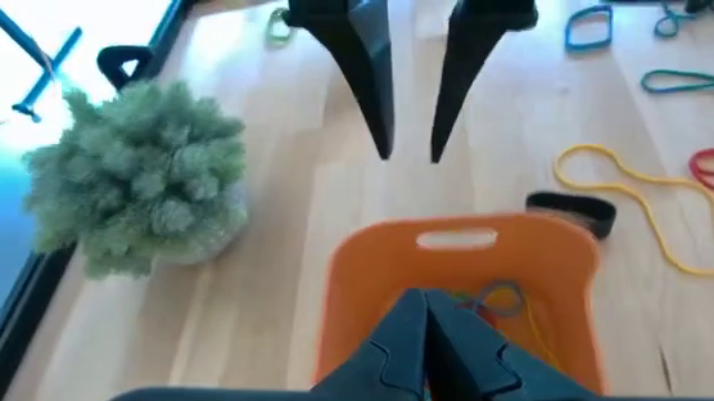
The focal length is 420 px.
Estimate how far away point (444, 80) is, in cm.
17.3
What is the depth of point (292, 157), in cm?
40.5
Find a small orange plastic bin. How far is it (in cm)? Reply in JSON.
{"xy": [539, 251], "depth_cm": 23.6}
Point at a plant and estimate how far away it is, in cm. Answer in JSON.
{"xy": [136, 172], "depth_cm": 25.8}
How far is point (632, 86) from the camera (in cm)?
35.9
